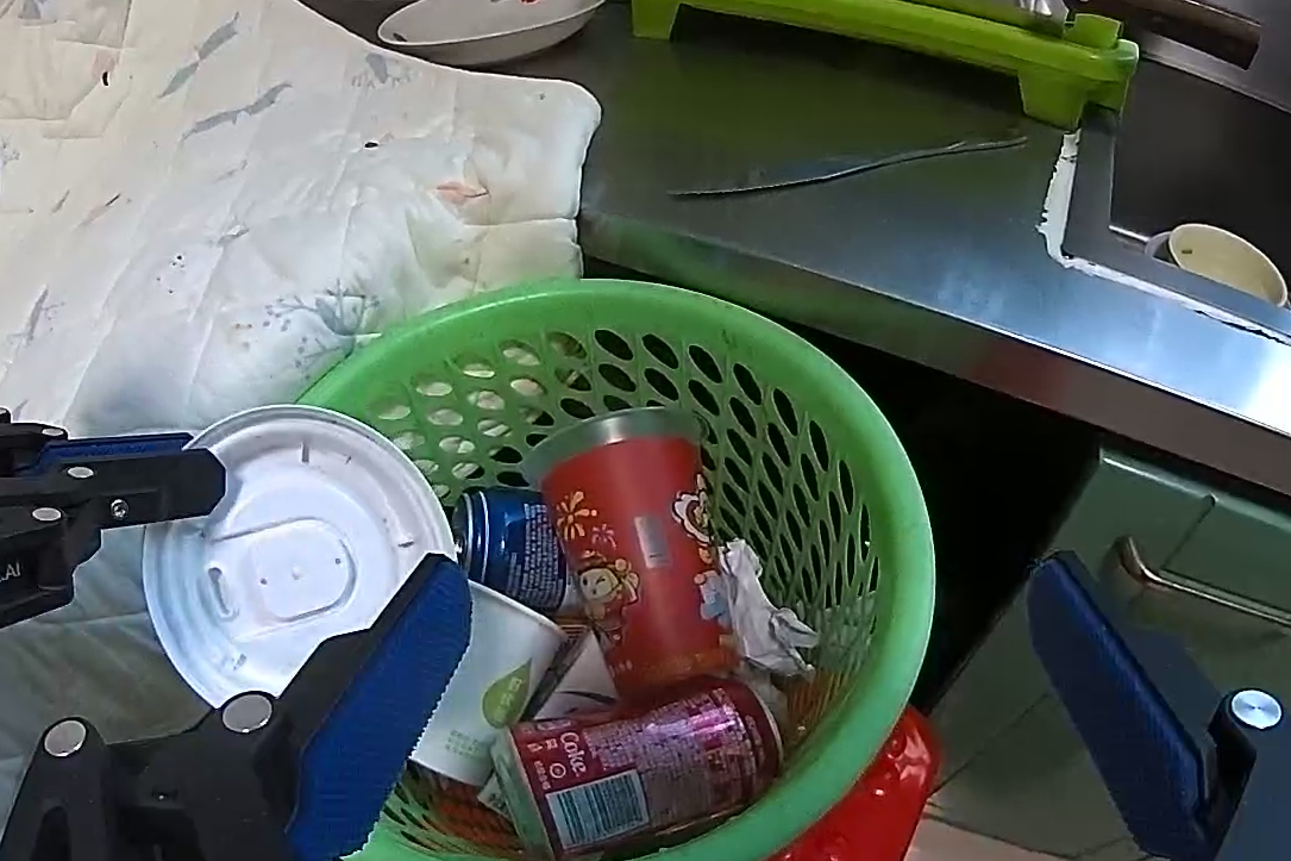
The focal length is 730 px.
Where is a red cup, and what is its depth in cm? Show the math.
Location: (624, 486)
Edges: (605, 416), (669, 683)
Apparent size = sqrt((669 - 605)**2 + (683 - 416)**2) = 275 px
Actual size ~ 11.7 cm
Depth = focal length * actual size / apparent size = 730 * 11.7 / 275 = 31.1 cm
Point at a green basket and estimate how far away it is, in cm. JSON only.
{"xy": [808, 475], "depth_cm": 31.6}
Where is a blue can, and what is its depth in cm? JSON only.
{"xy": [505, 529], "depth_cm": 33.4}
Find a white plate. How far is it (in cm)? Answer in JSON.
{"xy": [518, 35], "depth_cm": 45.0}
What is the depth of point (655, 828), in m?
0.24
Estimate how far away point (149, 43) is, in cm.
41.3
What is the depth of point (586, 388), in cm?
36.4
